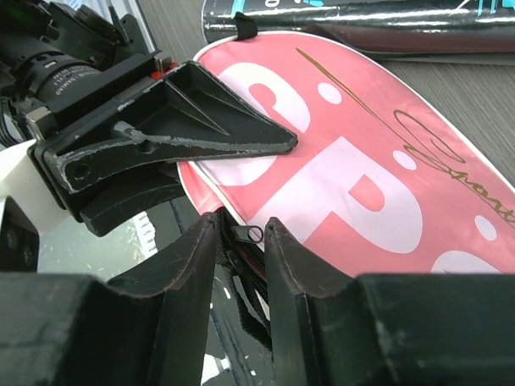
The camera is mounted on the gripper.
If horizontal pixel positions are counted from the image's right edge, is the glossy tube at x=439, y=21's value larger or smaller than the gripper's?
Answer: smaller
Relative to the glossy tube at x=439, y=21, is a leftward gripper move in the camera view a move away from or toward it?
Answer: away from
